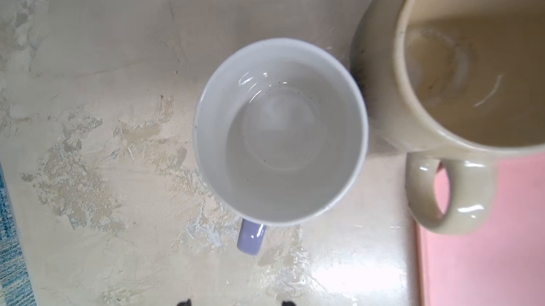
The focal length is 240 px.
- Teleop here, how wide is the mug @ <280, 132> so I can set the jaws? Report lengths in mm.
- 87 mm
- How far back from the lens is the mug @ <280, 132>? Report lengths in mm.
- 205 mm
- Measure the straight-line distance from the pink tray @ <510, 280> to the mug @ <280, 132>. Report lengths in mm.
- 193 mm
